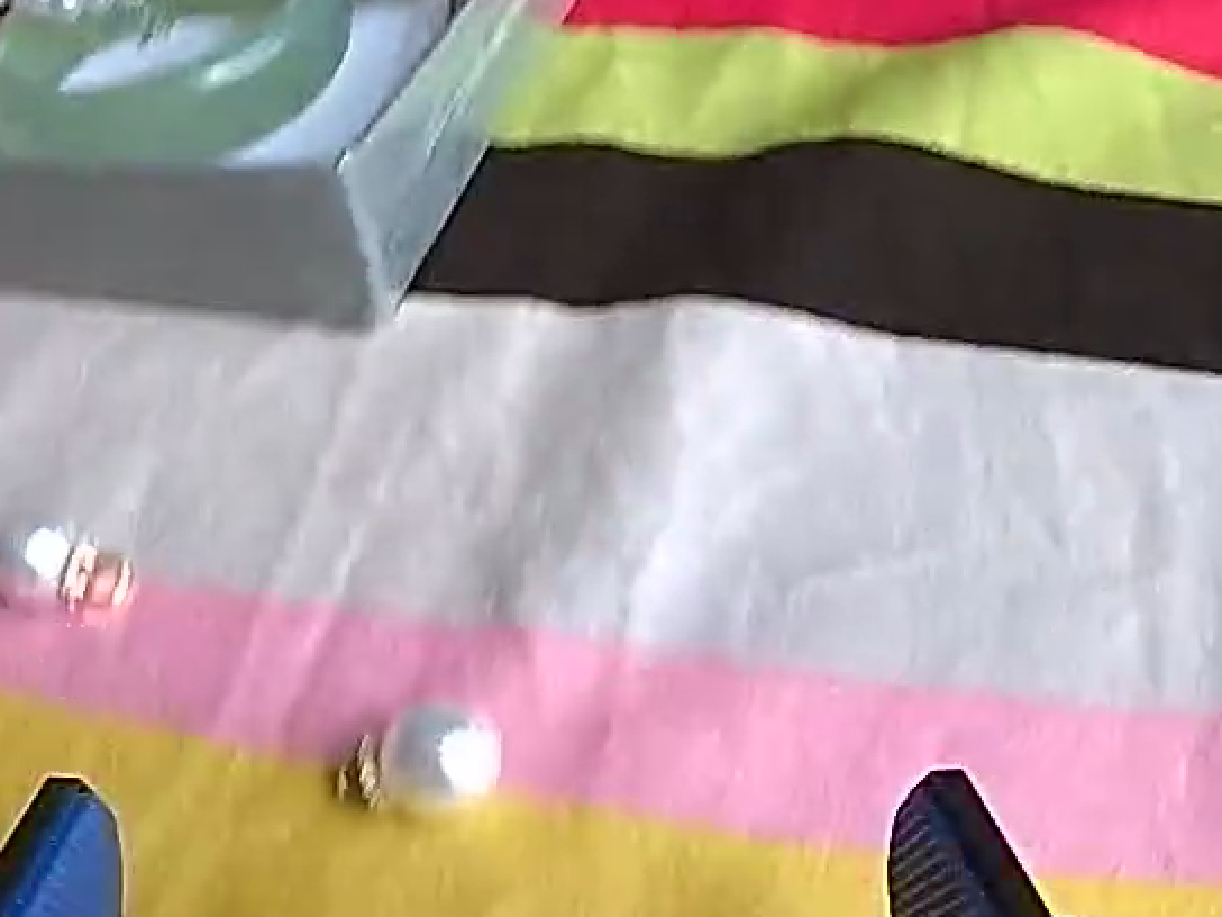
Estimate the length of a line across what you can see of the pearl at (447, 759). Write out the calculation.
True size ≈ 1.7 cm
Endpoints: (351, 759), (502, 759)
Size in the image = 502 - 351 = 151 px
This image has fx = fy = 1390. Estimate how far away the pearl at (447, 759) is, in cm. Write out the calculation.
Distance = focal length · true size / size in the image = 1390 · 1.7 / 151 = 15.6 cm
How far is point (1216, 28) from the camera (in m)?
0.246
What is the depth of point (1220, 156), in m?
0.221
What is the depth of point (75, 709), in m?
0.170
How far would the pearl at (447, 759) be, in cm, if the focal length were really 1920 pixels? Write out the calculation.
Distance = focal length · true size / size in the image = 1920 · 1.7 / 151 = 21.6 cm
